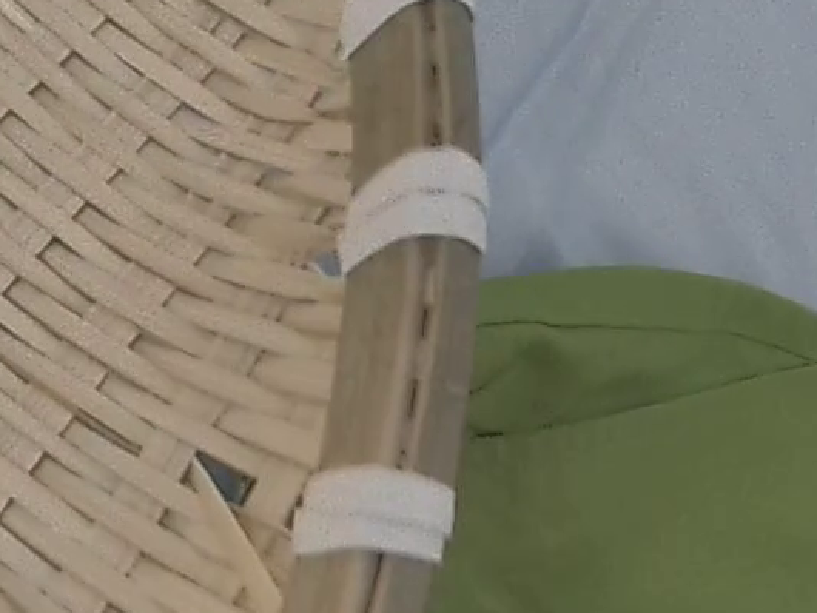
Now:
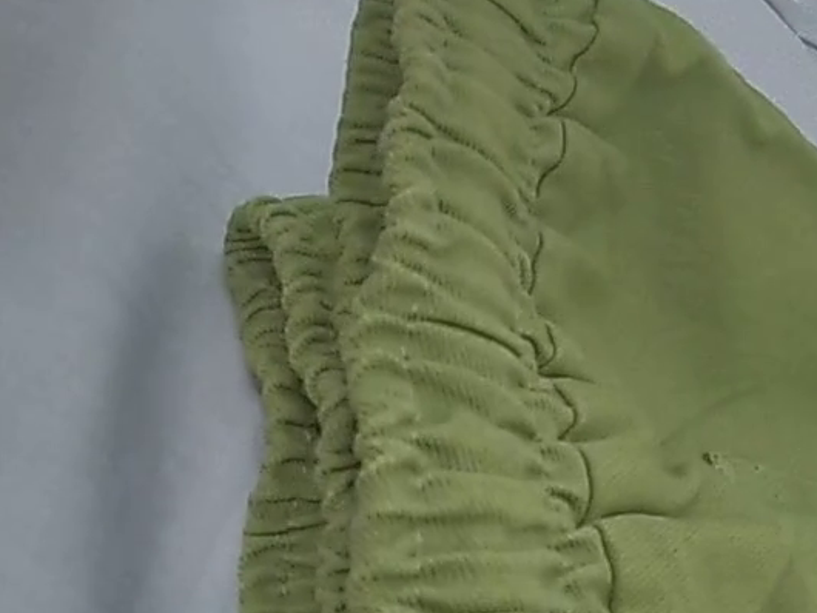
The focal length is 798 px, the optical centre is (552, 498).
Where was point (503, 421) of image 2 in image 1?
moved
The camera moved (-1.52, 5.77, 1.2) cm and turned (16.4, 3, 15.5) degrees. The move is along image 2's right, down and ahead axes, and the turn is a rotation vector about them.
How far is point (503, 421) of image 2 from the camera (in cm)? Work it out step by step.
Match in image 1: it moved, so can't triangulate
Depth by eye: about 8.9 cm
